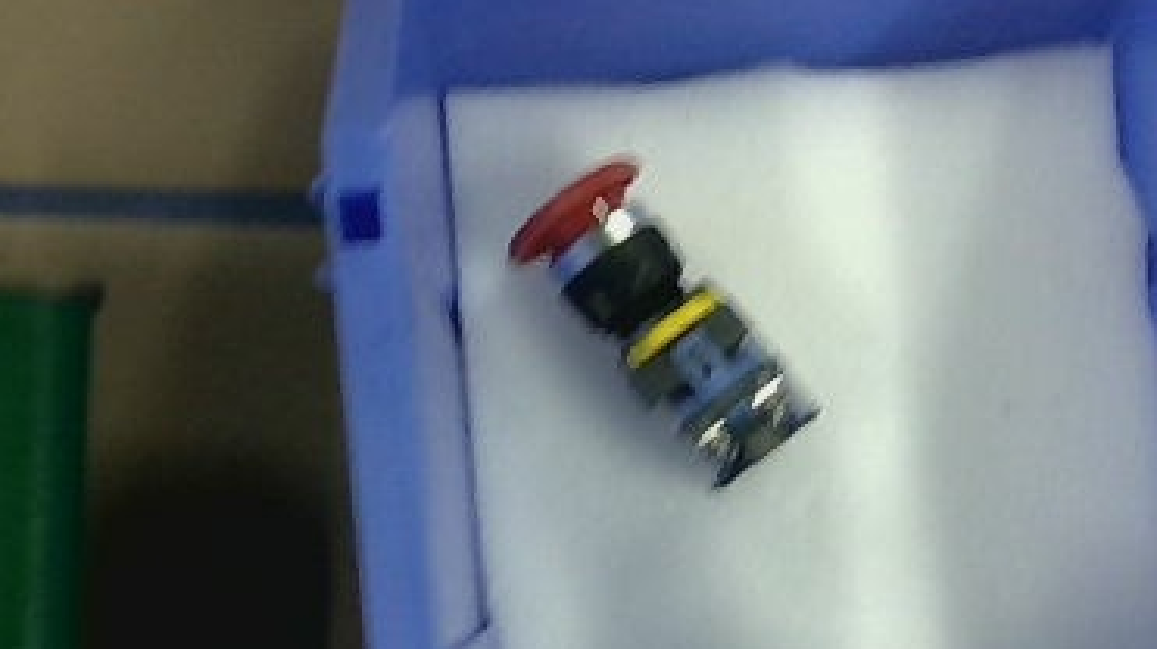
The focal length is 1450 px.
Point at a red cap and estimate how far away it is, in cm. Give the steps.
Position in the image: (572, 213)
Opposite edges: (513, 256), (636, 164)
Apparent span = √((636 - 513)² + (256 - 164)²) = 154 px
Real span ≈ 3.9 cm
Depth = focal length · real span / apparent span = 1450 · 3.9 / 154 = 36.7 cm
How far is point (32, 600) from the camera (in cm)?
34.1
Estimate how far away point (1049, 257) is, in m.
0.387
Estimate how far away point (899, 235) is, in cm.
38.7
